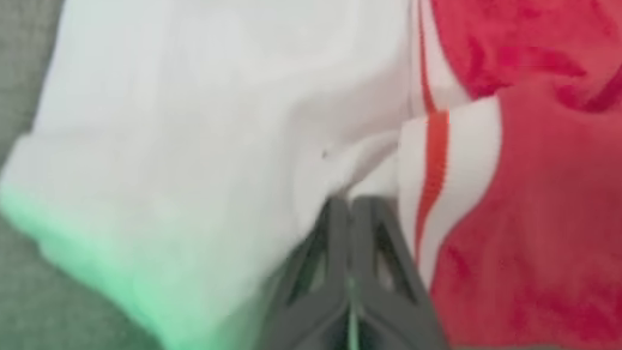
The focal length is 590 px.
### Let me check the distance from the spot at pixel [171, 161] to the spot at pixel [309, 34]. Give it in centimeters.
4.3 cm

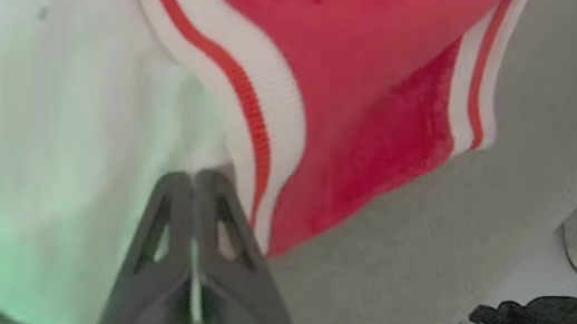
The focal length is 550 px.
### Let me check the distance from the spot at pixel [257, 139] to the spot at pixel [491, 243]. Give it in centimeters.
12.6 cm

